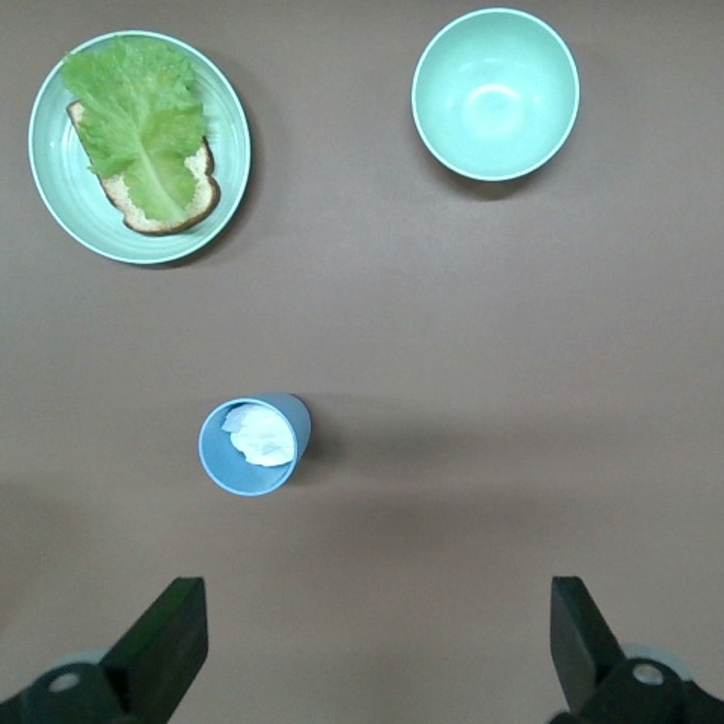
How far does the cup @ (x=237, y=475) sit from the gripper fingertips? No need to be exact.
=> 14in.
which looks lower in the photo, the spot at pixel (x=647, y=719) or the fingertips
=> The spot at pixel (x=647, y=719).
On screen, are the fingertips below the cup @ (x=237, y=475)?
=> Yes.
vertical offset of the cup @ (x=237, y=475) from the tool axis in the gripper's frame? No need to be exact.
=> 2in down.
